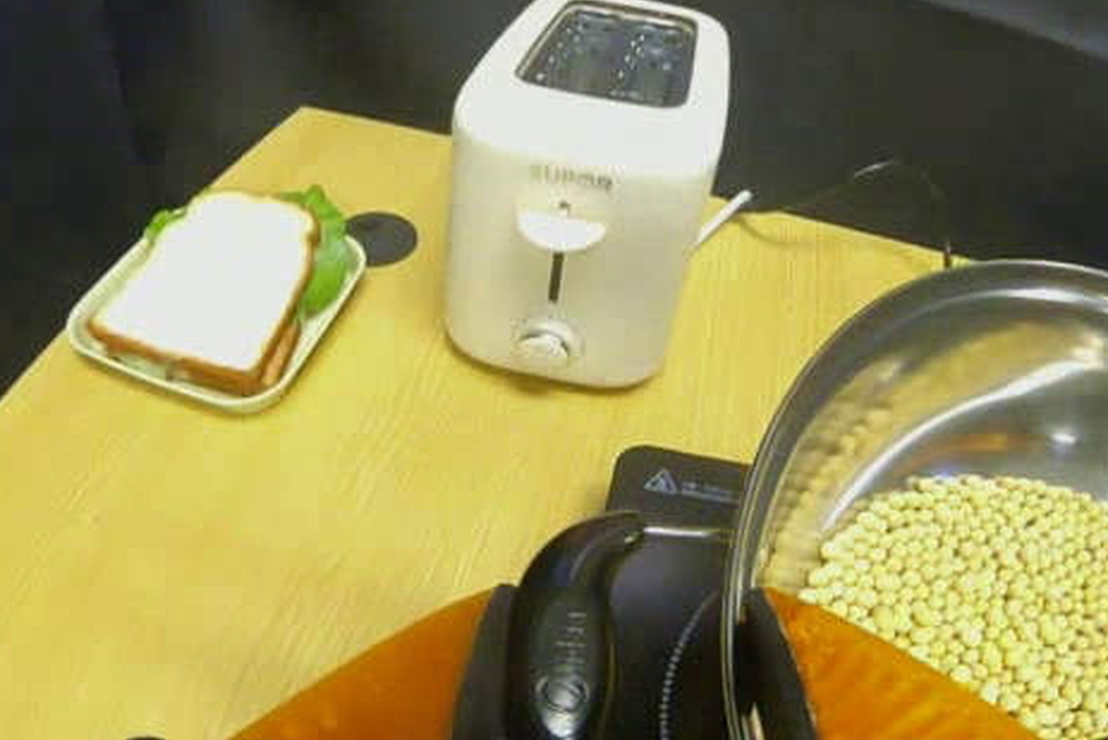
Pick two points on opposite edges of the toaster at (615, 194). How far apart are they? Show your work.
Physical size ~ 11.0 cm
Edges: (450, 163), (709, 212)
Size in the image = sqrt((709 - 450)**2 + (212 - 163)**2) = 264 px
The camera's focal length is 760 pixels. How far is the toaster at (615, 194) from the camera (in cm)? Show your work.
Depth = focal length * physical size / size in the image = 760 * 11.0 / 264 = 31.7 cm
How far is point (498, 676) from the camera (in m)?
0.10
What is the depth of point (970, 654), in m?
0.17
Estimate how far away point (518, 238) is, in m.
0.32
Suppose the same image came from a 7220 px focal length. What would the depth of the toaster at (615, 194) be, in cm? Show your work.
Depth = focal length * physical size / size in the image = 7220 * 11.0 / 264 = 300.8 cm
